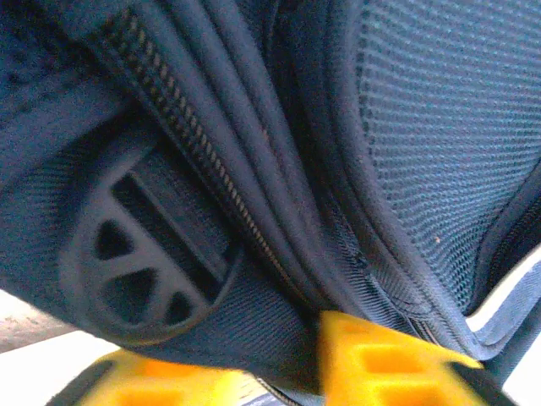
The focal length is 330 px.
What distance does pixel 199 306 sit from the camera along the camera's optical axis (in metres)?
0.070

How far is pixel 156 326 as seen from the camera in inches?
2.54

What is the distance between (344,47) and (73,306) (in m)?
0.077

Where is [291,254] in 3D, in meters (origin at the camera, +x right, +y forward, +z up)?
(0.006, 0.086, -0.013)

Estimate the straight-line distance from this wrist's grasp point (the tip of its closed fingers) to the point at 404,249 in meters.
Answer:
0.044

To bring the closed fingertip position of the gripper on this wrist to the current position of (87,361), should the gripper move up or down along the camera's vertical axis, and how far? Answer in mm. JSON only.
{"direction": "down", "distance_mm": 26}

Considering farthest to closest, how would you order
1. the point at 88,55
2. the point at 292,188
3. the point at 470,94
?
the point at 470,94 > the point at 292,188 > the point at 88,55

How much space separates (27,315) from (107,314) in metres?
0.065

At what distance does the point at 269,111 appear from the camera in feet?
0.243

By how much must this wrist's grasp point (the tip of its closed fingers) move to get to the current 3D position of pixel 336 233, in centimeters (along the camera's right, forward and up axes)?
(1.8, 0.4, 2.6)

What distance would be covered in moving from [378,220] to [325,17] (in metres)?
0.053

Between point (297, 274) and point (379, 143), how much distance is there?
0.134 feet

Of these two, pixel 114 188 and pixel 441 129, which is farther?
pixel 441 129

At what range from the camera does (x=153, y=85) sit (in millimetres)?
62

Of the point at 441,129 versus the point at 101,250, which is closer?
the point at 101,250

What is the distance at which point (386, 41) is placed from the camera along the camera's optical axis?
8.2 cm

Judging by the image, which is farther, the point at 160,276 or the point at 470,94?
the point at 470,94

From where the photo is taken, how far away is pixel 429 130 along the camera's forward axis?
0.330ft

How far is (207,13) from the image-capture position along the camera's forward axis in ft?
0.206

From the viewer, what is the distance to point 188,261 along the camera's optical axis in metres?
0.071

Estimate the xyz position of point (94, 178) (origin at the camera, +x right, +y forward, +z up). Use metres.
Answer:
(-0.032, 0.061, 0.004)

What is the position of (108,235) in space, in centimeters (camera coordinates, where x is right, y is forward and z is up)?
(-3.0, 6.2, -0.6)

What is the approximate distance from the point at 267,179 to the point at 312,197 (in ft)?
0.058

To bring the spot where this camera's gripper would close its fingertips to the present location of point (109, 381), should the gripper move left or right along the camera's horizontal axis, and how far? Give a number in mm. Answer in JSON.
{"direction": "left", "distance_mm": 30}

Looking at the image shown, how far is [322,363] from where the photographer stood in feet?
0.283

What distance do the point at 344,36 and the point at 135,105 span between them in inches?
1.91

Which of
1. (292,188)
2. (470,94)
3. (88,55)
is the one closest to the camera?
(88,55)
